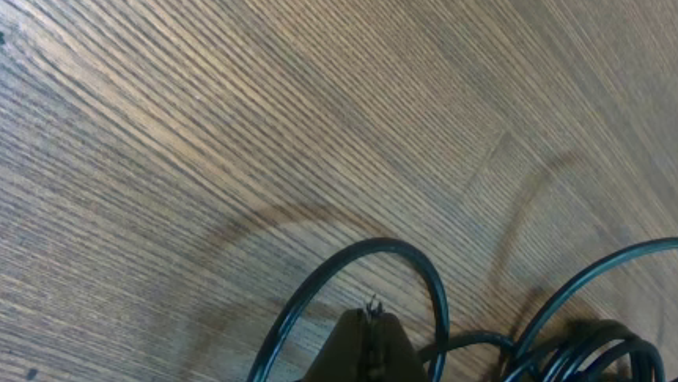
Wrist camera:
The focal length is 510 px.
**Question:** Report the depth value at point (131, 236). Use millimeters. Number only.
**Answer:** 163

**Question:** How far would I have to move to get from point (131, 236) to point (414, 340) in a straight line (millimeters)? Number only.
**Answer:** 126

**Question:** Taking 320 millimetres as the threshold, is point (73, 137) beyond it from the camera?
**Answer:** no

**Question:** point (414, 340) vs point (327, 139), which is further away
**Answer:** point (414, 340)

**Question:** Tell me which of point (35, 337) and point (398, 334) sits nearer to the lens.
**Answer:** point (398, 334)

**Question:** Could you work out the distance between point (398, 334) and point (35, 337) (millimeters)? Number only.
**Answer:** 122

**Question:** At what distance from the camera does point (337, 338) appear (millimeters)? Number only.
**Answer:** 83

